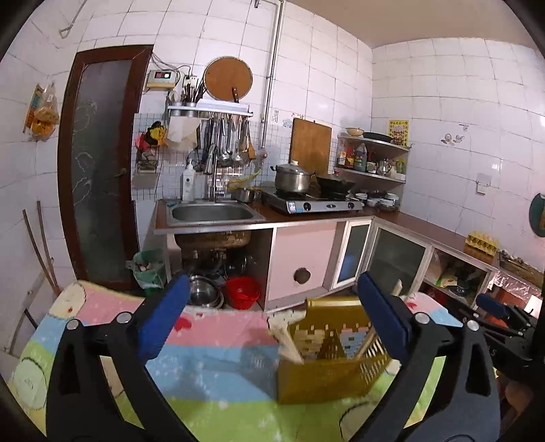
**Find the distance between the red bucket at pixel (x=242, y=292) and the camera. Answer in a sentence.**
The camera is 1.28 m from the red bucket at pixel (x=242, y=292).

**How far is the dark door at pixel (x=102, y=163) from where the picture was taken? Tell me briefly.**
Maybe 1.06 m.

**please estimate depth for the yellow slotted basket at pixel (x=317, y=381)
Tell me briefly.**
Close to 0.21 m.

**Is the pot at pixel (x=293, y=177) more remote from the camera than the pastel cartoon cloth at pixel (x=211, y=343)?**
Yes

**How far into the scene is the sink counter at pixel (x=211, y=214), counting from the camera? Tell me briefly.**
Close to 1.15 m.

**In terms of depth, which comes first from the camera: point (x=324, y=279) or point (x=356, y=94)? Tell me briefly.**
Closer: point (x=324, y=279)

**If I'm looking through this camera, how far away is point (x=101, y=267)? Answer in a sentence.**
It's roughly 1.22 m from the lens.

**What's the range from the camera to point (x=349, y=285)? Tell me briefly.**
About 1.71 m from the camera.

